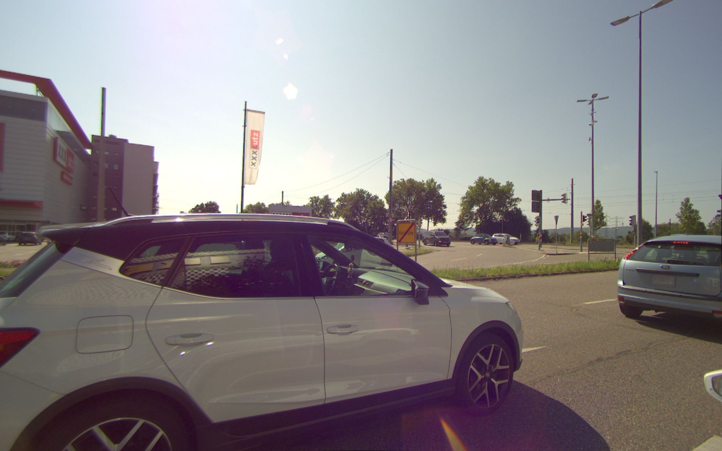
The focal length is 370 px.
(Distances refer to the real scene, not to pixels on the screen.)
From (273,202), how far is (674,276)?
2532 inches

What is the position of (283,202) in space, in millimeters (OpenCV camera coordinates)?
(-14538, -4551, 67123)

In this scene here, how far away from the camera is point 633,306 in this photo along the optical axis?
673 cm

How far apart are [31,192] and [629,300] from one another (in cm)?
8634

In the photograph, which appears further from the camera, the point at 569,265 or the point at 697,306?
the point at 569,265

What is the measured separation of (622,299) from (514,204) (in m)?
78.8

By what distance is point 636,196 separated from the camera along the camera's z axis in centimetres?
1837

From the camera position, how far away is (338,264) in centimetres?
323

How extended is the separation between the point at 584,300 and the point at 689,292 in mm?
2380

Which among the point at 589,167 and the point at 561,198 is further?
the point at 561,198

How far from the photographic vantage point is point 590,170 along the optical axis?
36014mm

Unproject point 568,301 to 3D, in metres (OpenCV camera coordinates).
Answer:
(4.32, 1.48, 7.81)

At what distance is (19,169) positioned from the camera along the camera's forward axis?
64325mm

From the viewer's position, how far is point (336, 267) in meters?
3.23

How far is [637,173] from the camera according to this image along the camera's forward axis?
18403mm

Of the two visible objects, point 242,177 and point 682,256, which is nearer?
point 682,256

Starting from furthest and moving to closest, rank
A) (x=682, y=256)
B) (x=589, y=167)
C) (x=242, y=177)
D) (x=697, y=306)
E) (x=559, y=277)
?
(x=589, y=167) → (x=242, y=177) → (x=559, y=277) → (x=682, y=256) → (x=697, y=306)

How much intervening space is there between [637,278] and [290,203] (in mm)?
64310

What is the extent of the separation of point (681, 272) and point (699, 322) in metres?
1.11

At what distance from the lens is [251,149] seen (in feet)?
86.1

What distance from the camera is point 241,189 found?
1017 inches

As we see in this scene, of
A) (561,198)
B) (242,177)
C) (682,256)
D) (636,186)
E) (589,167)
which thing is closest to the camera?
(682,256)

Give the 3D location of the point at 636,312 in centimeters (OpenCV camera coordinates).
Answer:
(489, 146, 663)
